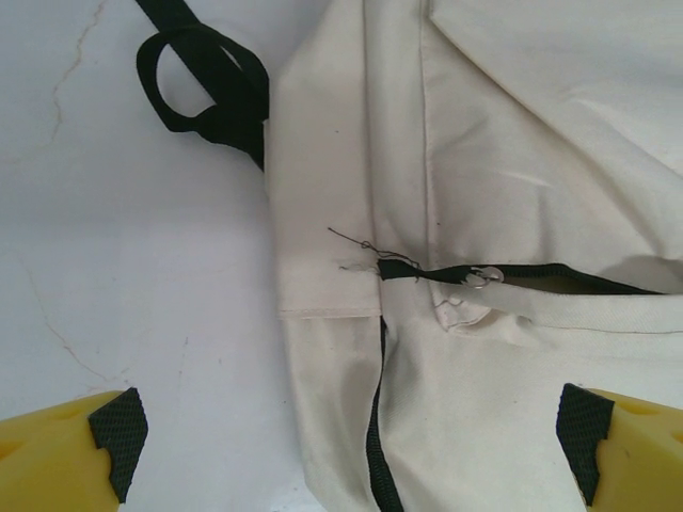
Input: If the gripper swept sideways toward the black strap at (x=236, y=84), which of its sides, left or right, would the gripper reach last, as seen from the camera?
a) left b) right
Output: a
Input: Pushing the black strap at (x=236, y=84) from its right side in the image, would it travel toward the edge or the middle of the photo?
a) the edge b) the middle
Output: a
